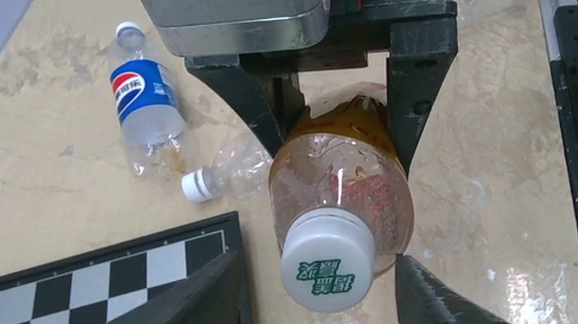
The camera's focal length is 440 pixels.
> In a depth map where nearer surfaces are rendered brighter, which of the Pepsi bottle near 154,128 or the white cap near 329,247 would appear brighter?
the white cap
> If the arm slides the Pepsi bottle near 154,128 to the right in the image, does that move it toward or away from the white cap near 329,247?
toward
> Suppose the Pepsi bottle near 154,128 was the goal and the gripper had been traveling to the right as the camera sees it. Has it overshot or stopped short?
overshot
